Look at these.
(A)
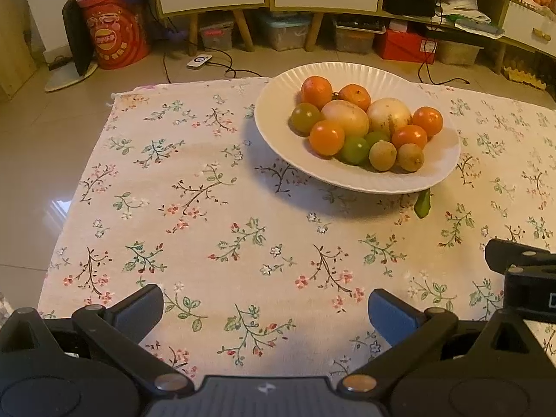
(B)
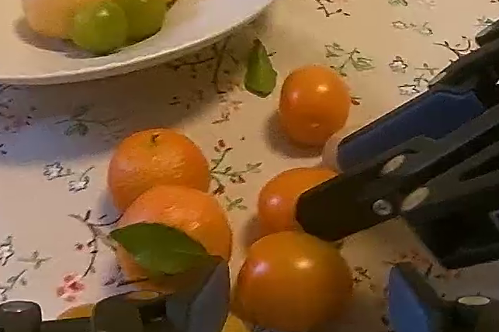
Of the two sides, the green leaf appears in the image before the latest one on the right.
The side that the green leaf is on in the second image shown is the left.
